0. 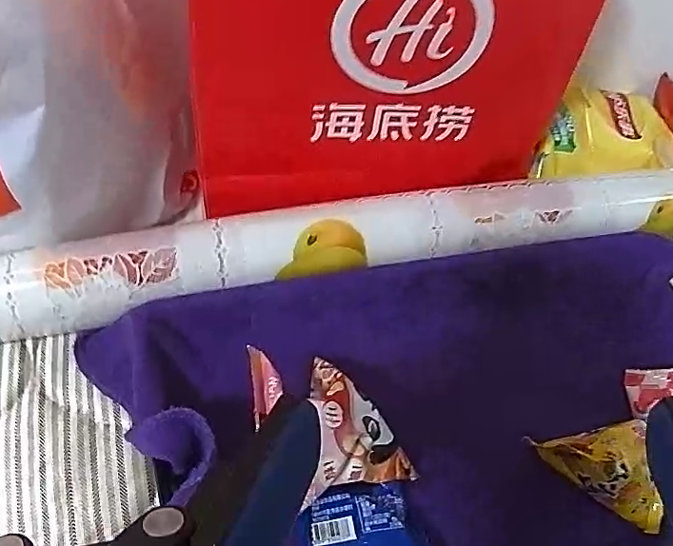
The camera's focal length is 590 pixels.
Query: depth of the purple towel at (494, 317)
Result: 35.6 cm
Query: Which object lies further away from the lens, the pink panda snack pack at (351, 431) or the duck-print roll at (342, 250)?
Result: the duck-print roll
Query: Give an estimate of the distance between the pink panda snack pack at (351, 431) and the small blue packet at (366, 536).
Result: 5.4 cm
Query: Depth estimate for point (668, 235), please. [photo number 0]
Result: 38.2 cm
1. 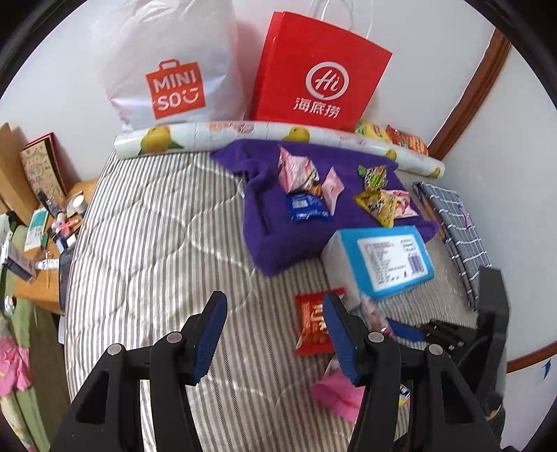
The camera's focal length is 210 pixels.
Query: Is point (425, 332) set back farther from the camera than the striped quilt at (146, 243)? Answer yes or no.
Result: no
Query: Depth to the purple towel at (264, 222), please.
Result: 26.3 cm
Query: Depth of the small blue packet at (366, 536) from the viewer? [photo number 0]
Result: 25.8 cm
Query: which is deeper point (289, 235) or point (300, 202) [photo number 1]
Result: point (300, 202)
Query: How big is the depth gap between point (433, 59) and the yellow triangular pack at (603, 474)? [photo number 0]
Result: 4.7 cm
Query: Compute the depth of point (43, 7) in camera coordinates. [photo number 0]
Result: 21.4 cm
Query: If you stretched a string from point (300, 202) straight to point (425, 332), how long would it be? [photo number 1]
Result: 24.4 cm
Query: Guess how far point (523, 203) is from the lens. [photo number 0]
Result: 34.6 cm
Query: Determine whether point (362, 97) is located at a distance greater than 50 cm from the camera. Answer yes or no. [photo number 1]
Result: no
